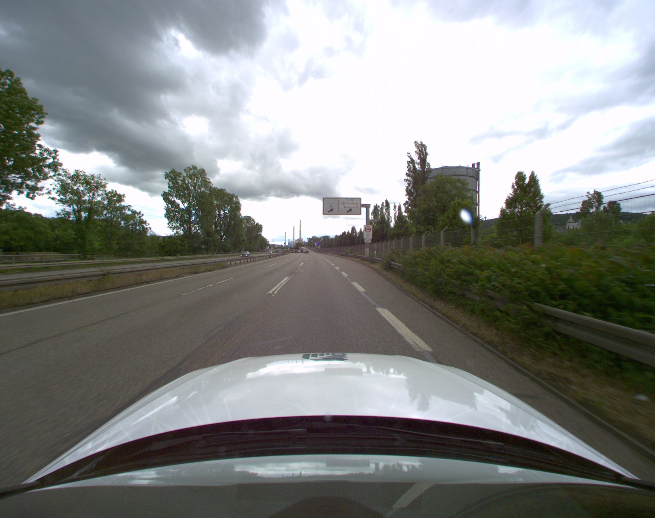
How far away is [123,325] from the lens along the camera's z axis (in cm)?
574

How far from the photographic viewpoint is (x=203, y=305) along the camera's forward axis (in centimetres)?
780

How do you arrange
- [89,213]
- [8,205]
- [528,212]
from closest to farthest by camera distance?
1. [528,212]
2. [8,205]
3. [89,213]

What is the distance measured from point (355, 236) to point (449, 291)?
58786mm

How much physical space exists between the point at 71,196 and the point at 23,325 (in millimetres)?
43959

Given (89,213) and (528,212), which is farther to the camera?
(89,213)

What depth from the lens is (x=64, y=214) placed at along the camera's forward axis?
3614 centimetres

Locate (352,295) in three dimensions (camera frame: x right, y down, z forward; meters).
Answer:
(0.79, 1.16, 8.94)

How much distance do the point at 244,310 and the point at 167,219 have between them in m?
70.6

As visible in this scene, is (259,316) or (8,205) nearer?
(259,316)

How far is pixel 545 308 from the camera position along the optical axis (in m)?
3.67

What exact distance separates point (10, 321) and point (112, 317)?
2250 mm

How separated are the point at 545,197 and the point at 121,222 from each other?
53.5m

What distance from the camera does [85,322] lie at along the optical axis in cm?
605

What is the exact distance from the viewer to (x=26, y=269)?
22.9 meters

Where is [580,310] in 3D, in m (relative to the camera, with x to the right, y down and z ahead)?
(2.94, 0.59, 3.29)

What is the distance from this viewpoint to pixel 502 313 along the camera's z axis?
4.35m

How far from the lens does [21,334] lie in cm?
523

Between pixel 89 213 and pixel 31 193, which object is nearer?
pixel 31 193

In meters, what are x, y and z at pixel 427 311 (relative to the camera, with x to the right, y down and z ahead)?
(2.37, 1.23, 6.68)

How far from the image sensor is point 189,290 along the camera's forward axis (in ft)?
35.7

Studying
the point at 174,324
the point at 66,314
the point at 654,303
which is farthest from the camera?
the point at 66,314

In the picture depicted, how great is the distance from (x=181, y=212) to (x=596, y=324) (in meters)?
75.4
